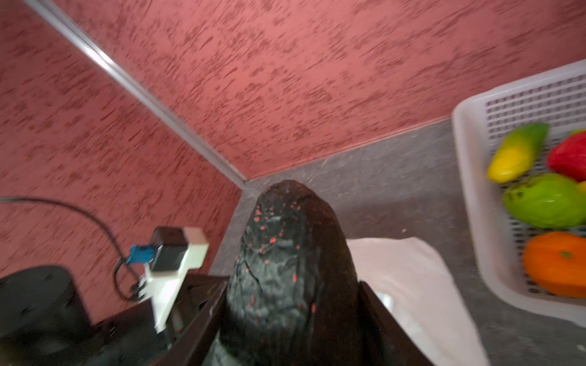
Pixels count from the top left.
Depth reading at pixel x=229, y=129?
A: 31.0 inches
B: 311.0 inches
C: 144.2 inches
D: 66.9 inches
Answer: A
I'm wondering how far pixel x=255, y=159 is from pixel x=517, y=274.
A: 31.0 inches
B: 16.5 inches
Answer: A
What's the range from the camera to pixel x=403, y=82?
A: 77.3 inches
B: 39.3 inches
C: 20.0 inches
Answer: C
